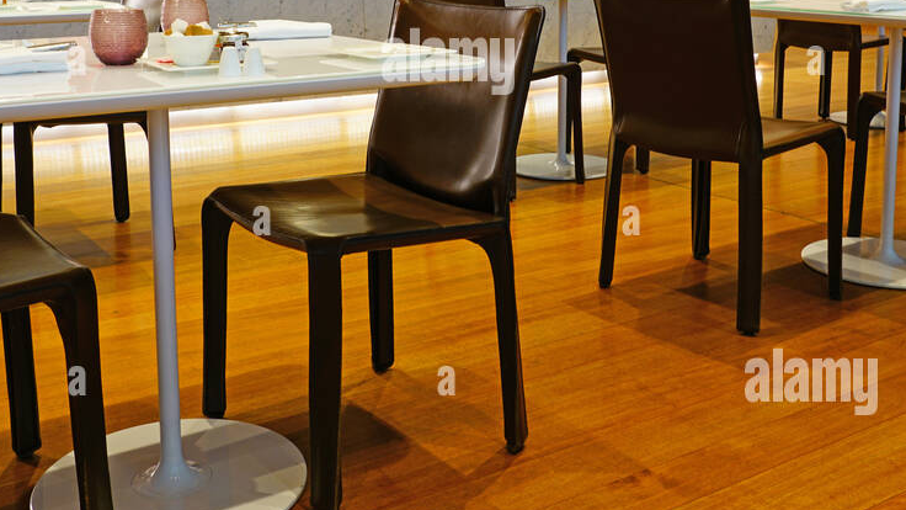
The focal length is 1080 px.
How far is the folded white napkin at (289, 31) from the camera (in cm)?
219.7
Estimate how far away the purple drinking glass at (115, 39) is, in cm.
183.8
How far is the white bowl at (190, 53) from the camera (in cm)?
176.1
